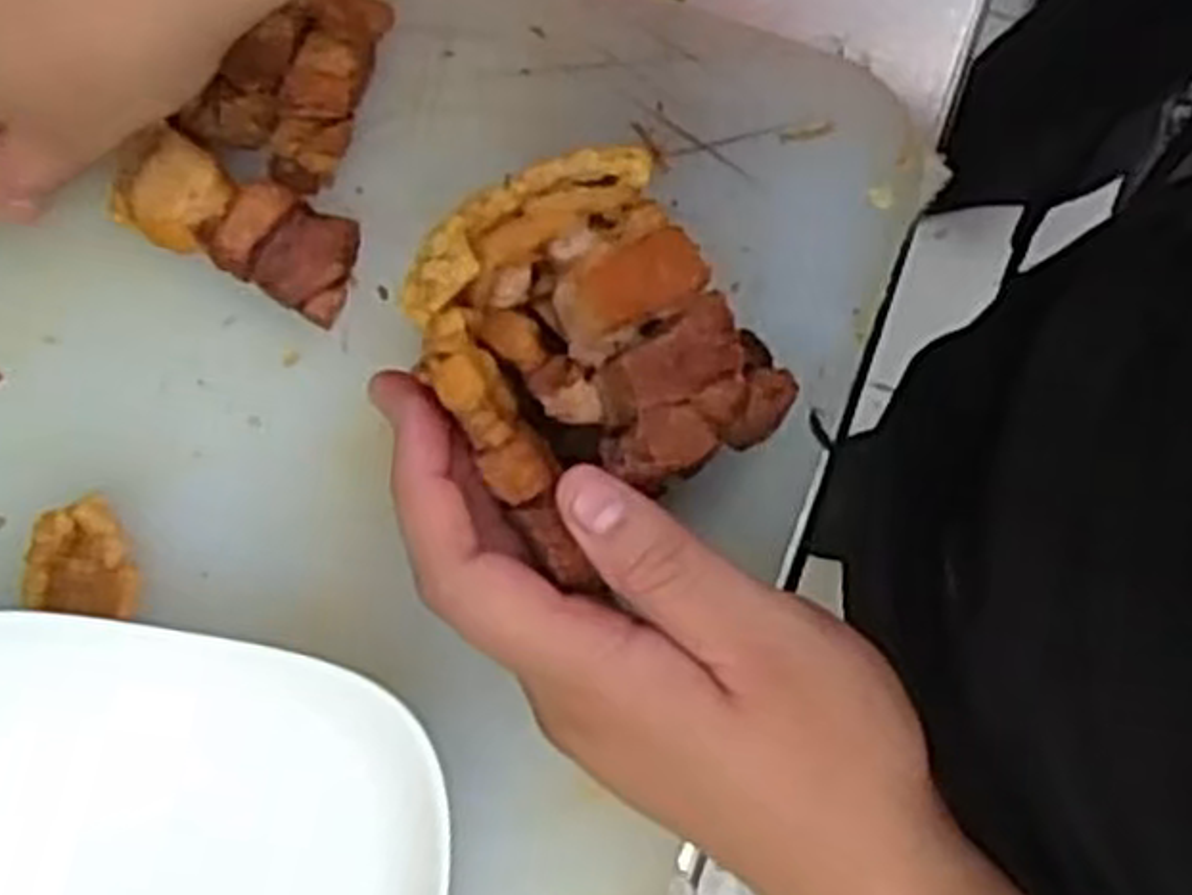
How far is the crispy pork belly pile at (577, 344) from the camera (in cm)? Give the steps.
Edge pixels: (481, 191), (670, 486)
Physical size ≈ 8.1 cm
Size in the image = √((670 − 481)² + (486 − 191)²) = 350 px
Focal length ≈ 1380 px
Distance = focal length × physical size ÷ size in the image = 1380 × 8.1 ÷ 350 = 31.9 cm
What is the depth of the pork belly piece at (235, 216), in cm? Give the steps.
Edge pixels: (120, 167), (350, 282)
Physical size ≈ 7.1 cm
Size in the image = √((350 − 120)² + (282 − 167)²) = 257 px
Distance = focal length × physical size ÷ size in the image = 1380 × 7.1 ÷ 257 = 38.1 cm
